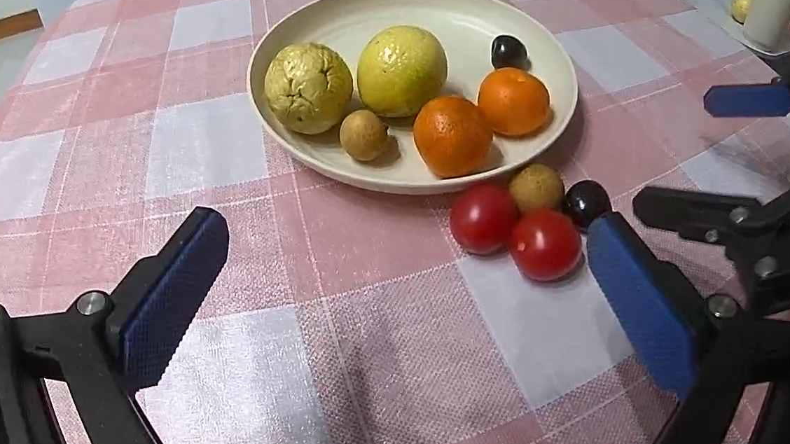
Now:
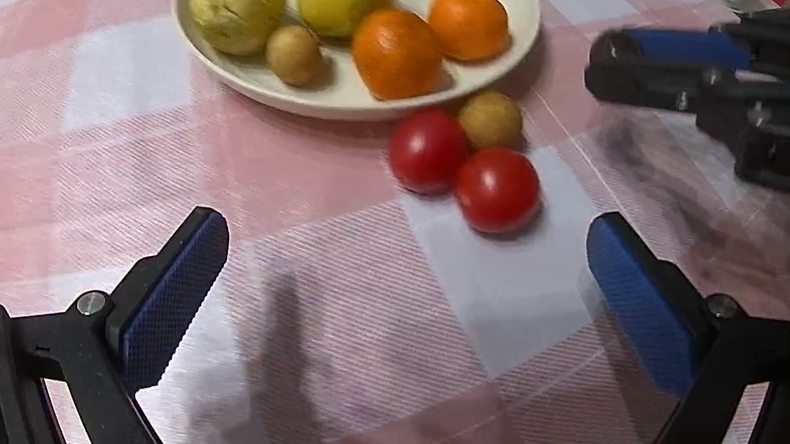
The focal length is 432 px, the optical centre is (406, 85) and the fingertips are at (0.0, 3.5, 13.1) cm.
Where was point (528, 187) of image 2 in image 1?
[570, 242]
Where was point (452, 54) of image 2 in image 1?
[500, 131]
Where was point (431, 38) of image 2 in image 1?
[482, 120]
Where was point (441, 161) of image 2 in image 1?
[494, 227]
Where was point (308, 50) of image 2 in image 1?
[376, 132]
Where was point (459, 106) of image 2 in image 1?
[509, 179]
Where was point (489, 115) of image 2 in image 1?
[535, 183]
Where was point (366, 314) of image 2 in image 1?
[426, 357]
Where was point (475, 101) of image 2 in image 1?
[523, 172]
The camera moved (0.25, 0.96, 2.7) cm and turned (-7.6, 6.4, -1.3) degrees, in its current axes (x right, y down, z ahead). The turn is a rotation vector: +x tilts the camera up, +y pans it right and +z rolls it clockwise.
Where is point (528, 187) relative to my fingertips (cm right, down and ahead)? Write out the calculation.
In image 1: (570, 242)
Lens distortion: too large to triangulate
Depth ≈ 14.4 cm
Right of the camera ≈ 4.3 cm
Down from the camera ≈ 3.6 cm
Offset = (right, down, depth) − fingertips = (4.3, 3.6, 14.4) − (0.0, 3.5, 13.1) = (4.3, 0.1, 1.3) cm
Between the fingers? maybe
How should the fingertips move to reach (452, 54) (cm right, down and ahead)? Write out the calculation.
In image 1: (500, 131)
Lens distortion: small
Without the rotation = (500, 131) rotated by (7.6, -6.4, 1.3) degrees = (450, 75)
Disparity in y = 75 − 54 = 21 px
Pixels from centre = 75 − 85 = -10 px
Depth = (focal length × move down − pixels from centre × move ahead) / disparity = (432 × 0.96 − (-10) × 2.7) / 21 = (414.72 − (-27)) / 21 = 441.72 / 21 = 21.0 cm
Right of the camera = (x − centre x) × depth / focal length = (452 − 406) × 21.0 / 432 = 2.2 cm
Down from the camera = (y − centre y) × depth / focal length = (54 − 85) × 21.0 / 432 = -1.5 cm
Offset = (right, down, depth) − fingertips = (2.2, -1.5, 21.0) − (0.0, 3.5, 13.1) = (2.2, -5.0, 7.9) cm
Between the fingers? no
